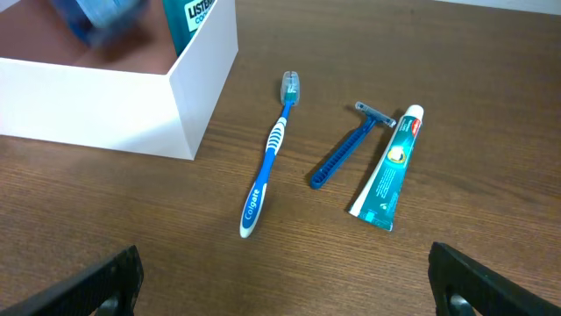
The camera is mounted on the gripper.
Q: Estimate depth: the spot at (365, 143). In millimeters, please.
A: 287 mm.
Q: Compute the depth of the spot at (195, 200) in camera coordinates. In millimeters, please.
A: 239 mm.
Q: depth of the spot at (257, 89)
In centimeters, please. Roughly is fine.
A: 33 cm.
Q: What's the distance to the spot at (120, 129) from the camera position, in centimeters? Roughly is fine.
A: 24 cm.
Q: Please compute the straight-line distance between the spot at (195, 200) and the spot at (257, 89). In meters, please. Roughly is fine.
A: 0.16 m.
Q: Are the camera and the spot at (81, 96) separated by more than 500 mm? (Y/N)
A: N.
